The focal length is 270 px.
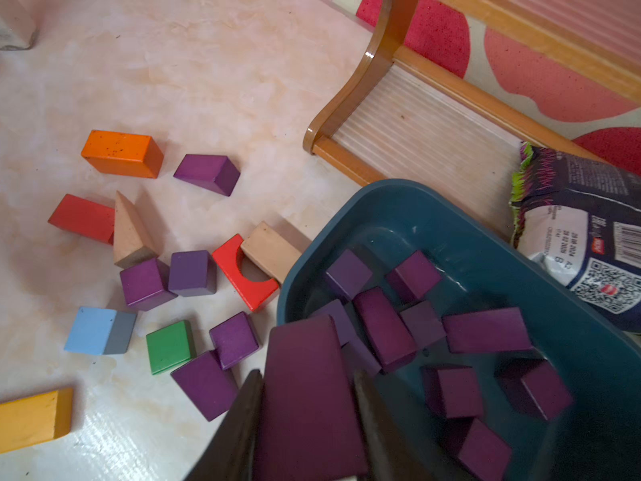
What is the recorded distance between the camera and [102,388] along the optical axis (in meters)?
0.21

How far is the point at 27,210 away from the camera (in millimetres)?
241

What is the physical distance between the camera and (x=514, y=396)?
0.753 feet

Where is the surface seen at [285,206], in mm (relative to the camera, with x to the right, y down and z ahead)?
(-37, -34, 275)

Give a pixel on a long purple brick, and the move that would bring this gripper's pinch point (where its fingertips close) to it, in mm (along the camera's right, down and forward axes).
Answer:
(309,407), offset (2, -2, -17)

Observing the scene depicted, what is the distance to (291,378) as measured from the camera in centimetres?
8.9

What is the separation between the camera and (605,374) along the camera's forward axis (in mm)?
217

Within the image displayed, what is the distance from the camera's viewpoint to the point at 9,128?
0.27 meters

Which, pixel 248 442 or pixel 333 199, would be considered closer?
pixel 248 442

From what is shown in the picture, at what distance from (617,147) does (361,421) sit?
1.374 ft

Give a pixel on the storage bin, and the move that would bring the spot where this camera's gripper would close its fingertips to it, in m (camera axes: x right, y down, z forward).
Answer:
[604,333], offset (0.203, 0.013, 0.106)

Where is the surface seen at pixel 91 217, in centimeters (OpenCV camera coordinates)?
(-20.9, -2.0, 23.2)

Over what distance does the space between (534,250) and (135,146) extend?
13.86 inches

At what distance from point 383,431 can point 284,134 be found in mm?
287

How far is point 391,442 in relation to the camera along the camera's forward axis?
6.9 centimetres

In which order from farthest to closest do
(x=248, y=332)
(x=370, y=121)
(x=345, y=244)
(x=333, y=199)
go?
(x=370, y=121) > (x=333, y=199) > (x=345, y=244) > (x=248, y=332)

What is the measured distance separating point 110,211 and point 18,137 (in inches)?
6.06

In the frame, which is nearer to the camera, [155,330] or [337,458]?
[337,458]

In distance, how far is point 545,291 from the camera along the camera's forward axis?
21.2cm
